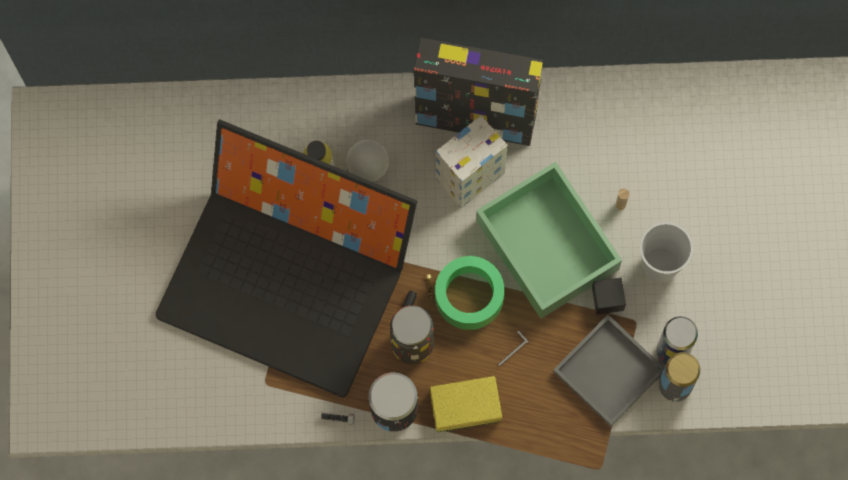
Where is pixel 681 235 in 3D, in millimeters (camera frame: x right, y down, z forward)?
(400, -7, 3822)

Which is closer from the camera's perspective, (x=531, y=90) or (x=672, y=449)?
(x=531, y=90)

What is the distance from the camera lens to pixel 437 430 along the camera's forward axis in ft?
12.548

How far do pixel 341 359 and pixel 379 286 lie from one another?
0.432 feet

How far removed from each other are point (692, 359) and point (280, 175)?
0.693 m

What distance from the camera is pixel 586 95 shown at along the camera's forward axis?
13.039 feet

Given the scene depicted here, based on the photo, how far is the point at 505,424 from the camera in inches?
151.26

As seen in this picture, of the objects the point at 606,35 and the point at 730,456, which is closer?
the point at 606,35

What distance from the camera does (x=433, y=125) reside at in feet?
12.955

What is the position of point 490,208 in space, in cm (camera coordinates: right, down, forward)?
(10.5, -5.0, 387.4)

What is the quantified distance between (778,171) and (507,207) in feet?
1.440

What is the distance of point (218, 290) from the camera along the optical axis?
3887 millimetres

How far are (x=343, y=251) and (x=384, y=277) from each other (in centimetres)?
7.8

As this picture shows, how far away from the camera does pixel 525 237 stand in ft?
12.838

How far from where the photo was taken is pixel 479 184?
3877 mm

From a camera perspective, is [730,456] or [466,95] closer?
[466,95]

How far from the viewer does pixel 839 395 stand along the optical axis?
3.849m

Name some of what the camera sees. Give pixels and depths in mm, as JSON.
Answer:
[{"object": "ball", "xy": [367, 160], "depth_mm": 3882}, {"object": "can", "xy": [679, 377], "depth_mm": 3722}]
